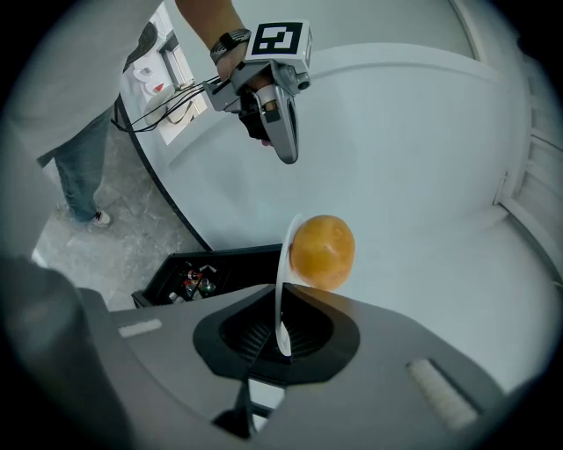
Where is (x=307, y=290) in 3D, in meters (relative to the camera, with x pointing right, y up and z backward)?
(0.020, -0.052, -0.094)

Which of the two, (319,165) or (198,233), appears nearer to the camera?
(319,165)

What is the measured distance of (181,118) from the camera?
572mm

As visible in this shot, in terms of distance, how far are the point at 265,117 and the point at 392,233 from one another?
0.89m

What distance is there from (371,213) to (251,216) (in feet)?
2.21

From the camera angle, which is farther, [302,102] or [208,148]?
[208,148]

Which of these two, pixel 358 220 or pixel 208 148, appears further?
pixel 358 220

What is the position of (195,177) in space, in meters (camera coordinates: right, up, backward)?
(-0.505, 0.267, -0.677)

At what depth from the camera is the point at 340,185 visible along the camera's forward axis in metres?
0.57

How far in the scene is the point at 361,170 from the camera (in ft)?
1.67

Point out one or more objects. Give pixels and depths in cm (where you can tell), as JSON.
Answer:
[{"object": "plate", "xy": [283, 273]}, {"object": "food", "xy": [323, 252], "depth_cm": 11.9}, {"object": "fridge", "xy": [207, 273], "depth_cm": 68.1}]

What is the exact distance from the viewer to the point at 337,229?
12.8cm

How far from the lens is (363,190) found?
559 mm

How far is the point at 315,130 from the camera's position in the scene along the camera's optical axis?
453mm

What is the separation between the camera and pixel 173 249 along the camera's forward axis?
2.802 feet

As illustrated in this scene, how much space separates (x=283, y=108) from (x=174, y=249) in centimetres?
116.2

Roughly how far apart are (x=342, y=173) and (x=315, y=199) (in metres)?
0.18

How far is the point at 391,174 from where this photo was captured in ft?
1.59
